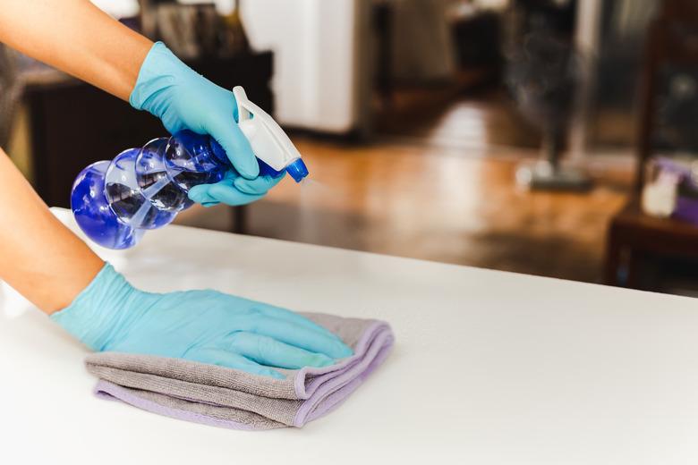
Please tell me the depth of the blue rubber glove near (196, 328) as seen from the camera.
1.085 metres
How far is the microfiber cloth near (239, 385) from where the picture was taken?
1.010 metres
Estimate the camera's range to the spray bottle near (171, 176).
1.112 metres
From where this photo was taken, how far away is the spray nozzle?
1.046 metres
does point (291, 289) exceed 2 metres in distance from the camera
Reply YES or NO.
NO
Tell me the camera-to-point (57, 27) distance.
1.192 metres
